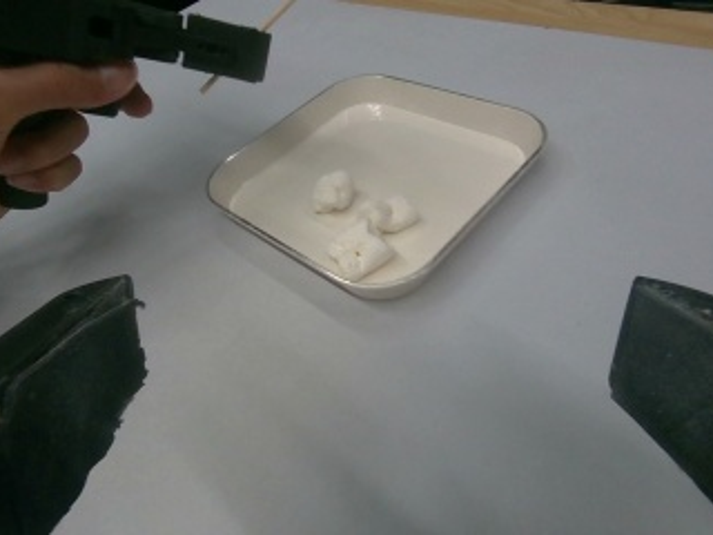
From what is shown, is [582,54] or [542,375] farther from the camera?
[582,54]

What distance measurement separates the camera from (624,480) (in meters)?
0.162

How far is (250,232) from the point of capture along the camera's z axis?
10.45 inches

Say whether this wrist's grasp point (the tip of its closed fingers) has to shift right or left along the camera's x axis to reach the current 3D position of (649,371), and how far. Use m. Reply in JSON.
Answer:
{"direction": "right", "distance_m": 0.046}

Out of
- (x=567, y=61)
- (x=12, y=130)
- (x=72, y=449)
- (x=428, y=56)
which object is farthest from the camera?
(x=428, y=56)

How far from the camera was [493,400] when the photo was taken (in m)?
0.186

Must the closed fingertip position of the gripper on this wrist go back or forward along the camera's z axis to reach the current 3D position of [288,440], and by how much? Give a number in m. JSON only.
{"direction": "forward", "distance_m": 0.073}

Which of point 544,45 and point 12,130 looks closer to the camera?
point 12,130

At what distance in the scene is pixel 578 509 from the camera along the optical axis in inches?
6.20

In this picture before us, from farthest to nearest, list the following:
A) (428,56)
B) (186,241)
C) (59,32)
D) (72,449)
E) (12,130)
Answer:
(428,56)
(186,241)
(12,130)
(59,32)
(72,449)

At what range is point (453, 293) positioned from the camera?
0.222 metres

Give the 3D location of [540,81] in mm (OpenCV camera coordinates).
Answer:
(121, -123, 327)

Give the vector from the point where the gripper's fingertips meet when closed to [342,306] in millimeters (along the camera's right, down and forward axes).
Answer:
(-8, 12, 113)

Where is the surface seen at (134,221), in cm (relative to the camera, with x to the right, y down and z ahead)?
(-13.9, -2.9, 29.4)

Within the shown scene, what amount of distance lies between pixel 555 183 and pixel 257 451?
0.197m

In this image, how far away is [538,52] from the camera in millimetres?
352

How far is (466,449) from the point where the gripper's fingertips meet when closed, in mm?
93

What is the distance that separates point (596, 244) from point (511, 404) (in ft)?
0.301

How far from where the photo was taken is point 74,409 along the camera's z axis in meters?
0.065

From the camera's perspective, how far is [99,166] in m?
0.346

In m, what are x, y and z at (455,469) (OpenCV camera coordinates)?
(0.034, 0.070, 0.171)

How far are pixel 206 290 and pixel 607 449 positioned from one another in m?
0.186

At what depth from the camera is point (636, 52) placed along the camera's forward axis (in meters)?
0.331

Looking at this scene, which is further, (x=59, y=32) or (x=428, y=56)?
(x=428, y=56)

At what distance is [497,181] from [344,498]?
176 millimetres

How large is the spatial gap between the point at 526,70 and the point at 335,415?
273 millimetres

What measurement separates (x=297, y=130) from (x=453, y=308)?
0.168 metres
